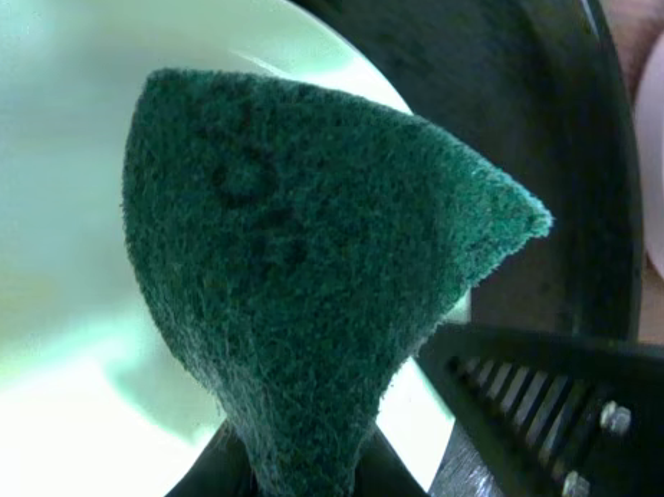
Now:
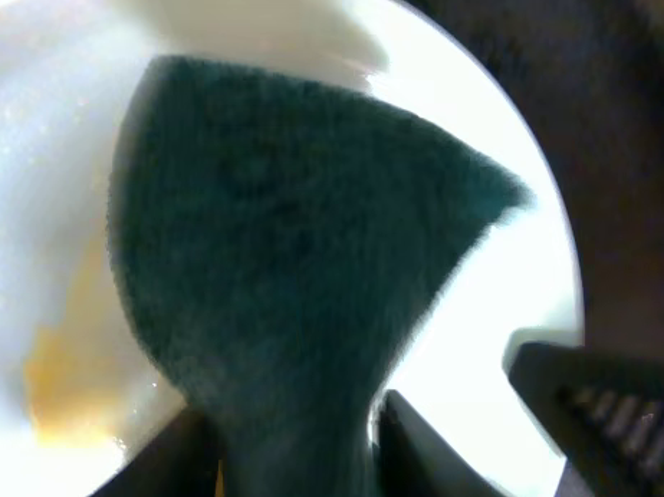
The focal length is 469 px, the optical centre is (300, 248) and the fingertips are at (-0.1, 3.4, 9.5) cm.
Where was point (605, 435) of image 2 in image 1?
[485, 395]
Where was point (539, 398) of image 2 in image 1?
[435, 367]
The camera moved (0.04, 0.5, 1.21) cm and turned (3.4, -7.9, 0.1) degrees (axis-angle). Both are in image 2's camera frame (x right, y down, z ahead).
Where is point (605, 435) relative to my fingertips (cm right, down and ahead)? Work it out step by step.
In image 1: (485, 395)
Lens distortion: too large to triangulate
Depth ≈ 12.8 cm
Right of the camera ≈ 8.5 cm
Down from the camera ≈ 5.2 cm
From the fingertips = (right, down, depth) - fingertips = (8.5, 5.2, 12.8) - (-0.1, 3.4, 9.5) = (8.6, 1.8, 3.3) cm
Is that point where the fingertips would close? no
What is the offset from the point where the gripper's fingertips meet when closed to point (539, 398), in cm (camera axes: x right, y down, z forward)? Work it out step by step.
In image 1: (435, 367)
Lens distortion: small, but the parallax is too slight for a reliable depth
Depth ≈ 13.8 cm
Right of the camera = (x - centre x) * depth / focal length = (539 - 300) * 13.8 / 469 = 7.0 cm
Down from the camera = (y - centre y) * depth / focal length = (398 - 248) * 13.8 / 469 = 4.4 cm
From the fingertips = (right, down, depth) - fingertips = (7.0, 4.4, 13.8) - (-0.1, 3.4, 9.5) = (7.1, 1.0, 4.3) cm
Is that point where the fingertips would close? no
